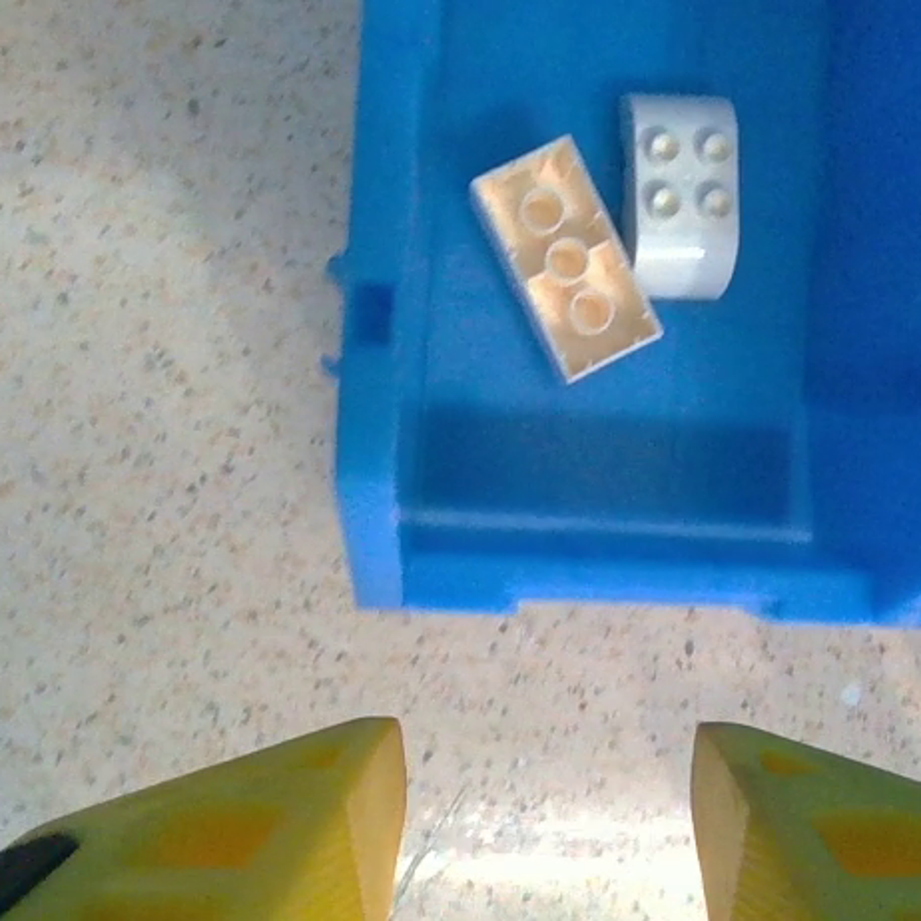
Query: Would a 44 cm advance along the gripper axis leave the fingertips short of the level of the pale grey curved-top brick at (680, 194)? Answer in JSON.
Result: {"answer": false}
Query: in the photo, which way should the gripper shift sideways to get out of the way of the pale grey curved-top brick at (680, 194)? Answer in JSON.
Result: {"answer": "left"}
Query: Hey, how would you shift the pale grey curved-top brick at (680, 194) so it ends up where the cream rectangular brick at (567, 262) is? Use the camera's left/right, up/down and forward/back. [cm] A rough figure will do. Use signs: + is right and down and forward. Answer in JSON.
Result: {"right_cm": -3, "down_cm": 2, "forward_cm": 0}
